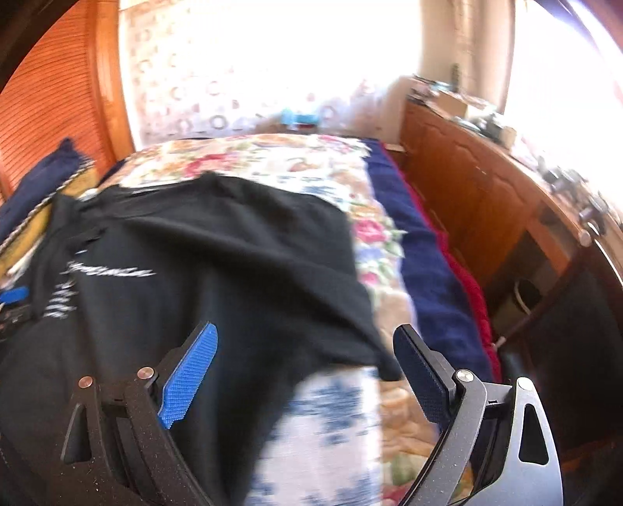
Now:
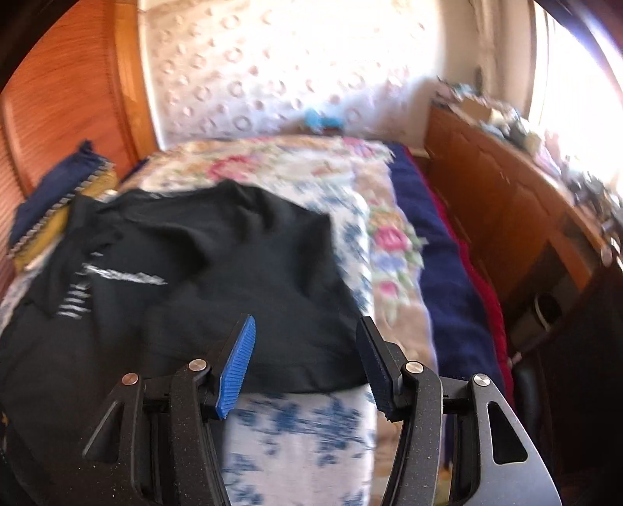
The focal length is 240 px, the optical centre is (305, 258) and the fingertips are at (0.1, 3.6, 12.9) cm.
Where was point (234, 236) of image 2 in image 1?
[221, 227]
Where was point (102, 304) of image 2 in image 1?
[88, 301]
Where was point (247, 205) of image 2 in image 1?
[232, 196]
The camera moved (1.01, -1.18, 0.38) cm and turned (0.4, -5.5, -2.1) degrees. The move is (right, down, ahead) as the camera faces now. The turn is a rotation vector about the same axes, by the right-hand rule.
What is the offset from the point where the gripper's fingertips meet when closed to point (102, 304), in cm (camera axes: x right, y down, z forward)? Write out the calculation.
Same point in image 1: (88, 301)
Lens distortion: too large to triangulate
Estimated depth ≈ 17.7 cm
Right of the camera ≈ -20.9 cm
Down from the camera ≈ 4.8 cm
From the fingertips = (right, down, depth) − fingertips = (-20.9, 4.8, 17.7) − (0.1, 3.6, 12.9) = (-21.0, 1.2, 4.8) cm
If I closed now, would that point be between the fingertips? no
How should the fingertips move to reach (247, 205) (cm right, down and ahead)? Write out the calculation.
Same point in image 1: (232, 196)
Lens distortion: too large to triangulate
Estimated depth ≈ 28.3 cm
Right of the camera ≈ -7.1 cm
Down from the camera ≈ -6.5 cm
From the fingertips = (right, down, depth) − fingertips = (-7.1, -6.5, 28.3) − (0.1, 3.6, 12.9) = (-7.2, -10.1, 15.4) cm
If I closed now, would that point be between the fingertips? no
